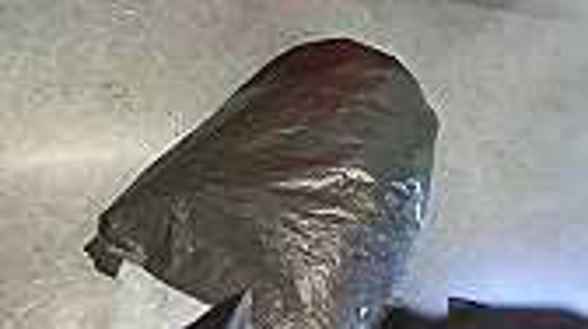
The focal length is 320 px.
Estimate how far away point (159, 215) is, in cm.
21.7
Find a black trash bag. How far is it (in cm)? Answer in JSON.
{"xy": [271, 211], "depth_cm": 20.9}
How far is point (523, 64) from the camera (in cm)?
85.0
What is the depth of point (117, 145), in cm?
40.5
